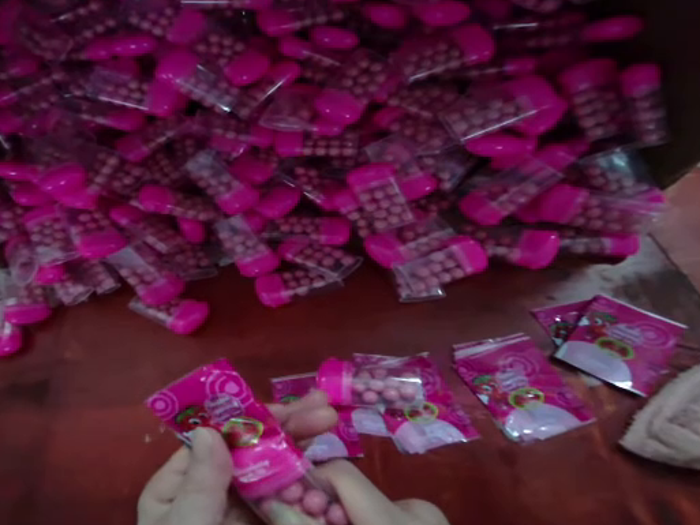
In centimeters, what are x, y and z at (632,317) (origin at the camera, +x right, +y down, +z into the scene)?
(18.3, 4.6, 34.0)

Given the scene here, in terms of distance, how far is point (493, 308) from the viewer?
0.36 meters

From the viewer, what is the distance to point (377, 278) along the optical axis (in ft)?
1.18

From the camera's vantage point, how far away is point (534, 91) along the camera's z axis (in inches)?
12.18

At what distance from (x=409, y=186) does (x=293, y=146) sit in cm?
10.4

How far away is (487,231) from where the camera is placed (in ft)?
1.22

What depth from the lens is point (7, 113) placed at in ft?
1.00

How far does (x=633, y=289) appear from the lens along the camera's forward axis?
14.22 inches

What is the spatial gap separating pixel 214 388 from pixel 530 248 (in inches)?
10.33

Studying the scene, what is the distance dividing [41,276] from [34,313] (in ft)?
0.21

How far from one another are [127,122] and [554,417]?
1.352 feet

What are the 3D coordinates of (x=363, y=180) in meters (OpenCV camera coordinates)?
(0.010, -0.087, 0.346)

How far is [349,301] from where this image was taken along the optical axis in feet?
1.17

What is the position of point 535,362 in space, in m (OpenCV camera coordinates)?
(0.119, 0.087, 0.331)

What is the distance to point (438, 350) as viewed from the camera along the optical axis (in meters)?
0.34

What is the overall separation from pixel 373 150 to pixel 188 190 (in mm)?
166

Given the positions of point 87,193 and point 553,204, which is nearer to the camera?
point 87,193

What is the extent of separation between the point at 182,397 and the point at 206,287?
192 mm

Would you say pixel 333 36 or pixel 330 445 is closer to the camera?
pixel 330 445

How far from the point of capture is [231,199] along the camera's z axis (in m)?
0.34
